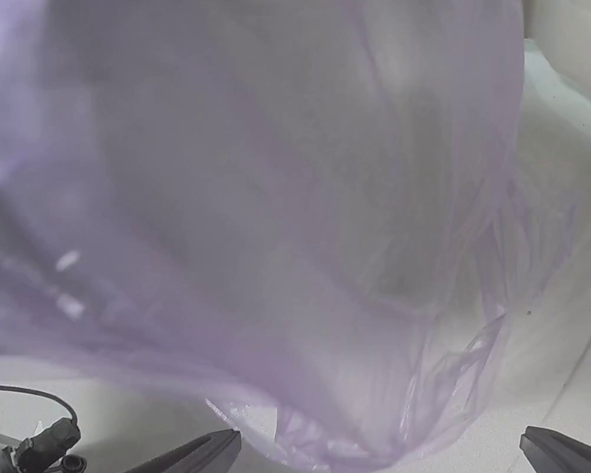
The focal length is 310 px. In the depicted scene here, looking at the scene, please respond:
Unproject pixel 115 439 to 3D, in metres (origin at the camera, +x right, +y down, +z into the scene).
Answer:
(-0.223, 0.219, 0.293)

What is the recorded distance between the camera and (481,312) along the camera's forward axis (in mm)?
184

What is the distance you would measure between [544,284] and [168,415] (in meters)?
0.36

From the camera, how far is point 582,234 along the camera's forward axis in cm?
17.7

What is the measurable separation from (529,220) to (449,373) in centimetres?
14.6

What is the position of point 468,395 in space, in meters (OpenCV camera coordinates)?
(0.115, 0.109, 0.168)

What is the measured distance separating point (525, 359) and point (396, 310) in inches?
4.05

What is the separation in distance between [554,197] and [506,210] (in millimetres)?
54

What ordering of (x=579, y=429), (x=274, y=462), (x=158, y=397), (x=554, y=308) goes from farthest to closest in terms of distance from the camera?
(x=158, y=397), (x=274, y=462), (x=554, y=308), (x=579, y=429)

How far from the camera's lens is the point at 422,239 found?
0.22 metres

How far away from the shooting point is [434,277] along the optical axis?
0.20 meters

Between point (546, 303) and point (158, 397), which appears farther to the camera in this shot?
point (158, 397)

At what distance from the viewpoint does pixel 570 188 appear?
0.20 meters

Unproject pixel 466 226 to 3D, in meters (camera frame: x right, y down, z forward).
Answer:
(0.129, -0.011, 0.209)

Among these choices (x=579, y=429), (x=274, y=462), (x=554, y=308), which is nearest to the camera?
(x=579, y=429)

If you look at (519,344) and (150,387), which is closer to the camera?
(519,344)

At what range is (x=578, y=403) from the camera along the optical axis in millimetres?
127

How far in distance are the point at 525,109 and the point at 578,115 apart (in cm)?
6.1

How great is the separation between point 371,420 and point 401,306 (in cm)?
8.3

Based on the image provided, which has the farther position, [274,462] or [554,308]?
[274,462]

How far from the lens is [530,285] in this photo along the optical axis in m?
0.18

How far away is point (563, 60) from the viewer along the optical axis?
219 millimetres

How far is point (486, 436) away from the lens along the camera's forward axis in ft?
0.49
